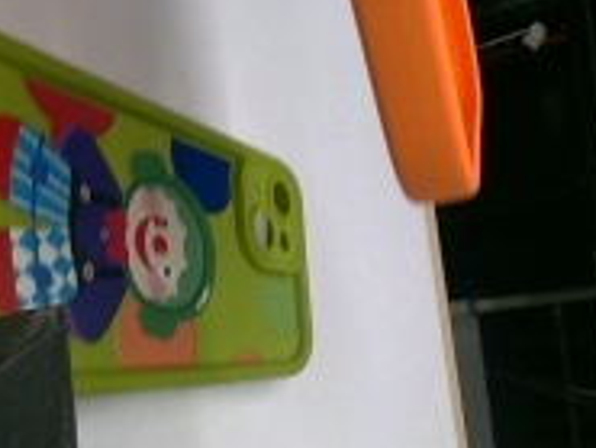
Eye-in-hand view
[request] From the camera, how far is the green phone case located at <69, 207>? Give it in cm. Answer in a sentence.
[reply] Measured from the camera, the green phone case located at <69, 207> is 15.6 centimeters away.
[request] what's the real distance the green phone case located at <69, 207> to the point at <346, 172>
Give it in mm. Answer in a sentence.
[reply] The segment joining the green phone case located at <69, 207> and the point at <346, 172> has a length of 187 millimeters.
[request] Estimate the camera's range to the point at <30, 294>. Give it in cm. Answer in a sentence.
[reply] Along the camera's viewing axis, the point at <30, 294> is 14.3 centimeters out.
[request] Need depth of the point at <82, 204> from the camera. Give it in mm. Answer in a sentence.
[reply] From where the picture was taken, the point at <82, 204> is about 160 millimeters away.
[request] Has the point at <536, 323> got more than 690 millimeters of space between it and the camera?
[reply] Yes.
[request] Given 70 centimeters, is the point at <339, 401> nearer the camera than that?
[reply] Yes.
